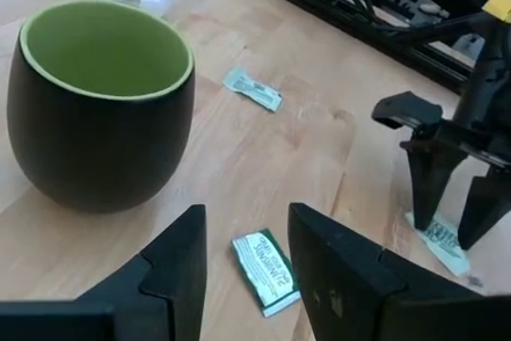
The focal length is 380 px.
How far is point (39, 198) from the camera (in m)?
0.236
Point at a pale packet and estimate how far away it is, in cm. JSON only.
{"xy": [443, 241], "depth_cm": 32.5}
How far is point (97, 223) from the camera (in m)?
0.238
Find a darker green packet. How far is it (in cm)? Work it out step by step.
Pixel: (267, 270)
Edge pixels: (249, 234), (285, 308)
Size in the image = √((285 - 249)² + (308 - 234)²) = 82 px
True size ≈ 5.3 cm
Depth = focal length × true size / size in the image = 380 × 5.3 / 82 = 24.6 cm
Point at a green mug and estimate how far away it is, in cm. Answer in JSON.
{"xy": [101, 101], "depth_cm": 16.4}
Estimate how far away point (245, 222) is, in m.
0.274
